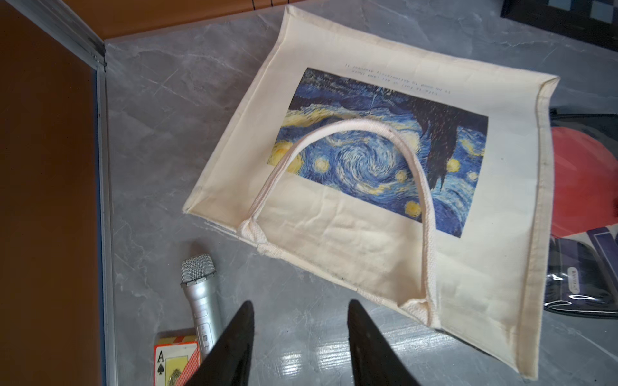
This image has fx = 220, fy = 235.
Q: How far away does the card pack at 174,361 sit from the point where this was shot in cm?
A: 30 centimeters
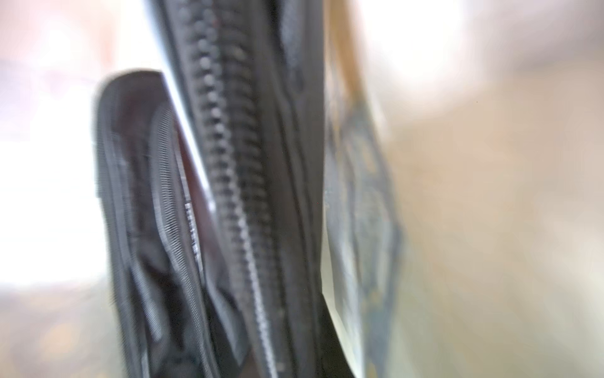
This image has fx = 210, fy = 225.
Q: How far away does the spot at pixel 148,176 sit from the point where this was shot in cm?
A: 12 centimeters
